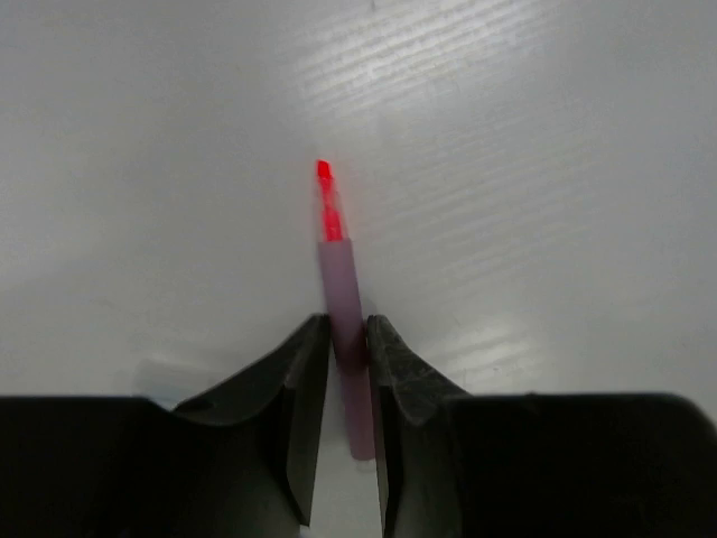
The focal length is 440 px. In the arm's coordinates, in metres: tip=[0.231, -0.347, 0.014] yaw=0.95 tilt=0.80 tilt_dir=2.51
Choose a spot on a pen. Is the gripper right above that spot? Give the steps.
Pen: pixel (338, 281)
Spot straight below the gripper: (344, 323)
Error right in the picture ≈ -0.002 m
Error up in the picture ≈ 0.015 m
Picture right, in the arm's axes = (cos(yaw), sin(yaw)) = (cos(0.95), sin(0.95)) = (0.582, 0.813)
Picture up, in the arm's axes = (-sin(yaw), cos(yaw)) = (-0.813, 0.582)
Move = error right · picture right + error up · picture up = -0.002 · (0.582, 0.813) + 0.015 · (-0.813, 0.582) = (-0.013, 0.007) m
Target = tip + move = (0.231, -0.347) + (-0.013, 0.007) = (0.218, -0.340) m
Length of the move = √((-0.013)² + 0.007²) = 0.015 m
Lined up (within 0.02 m)? 0.015 < 0.02, so yes
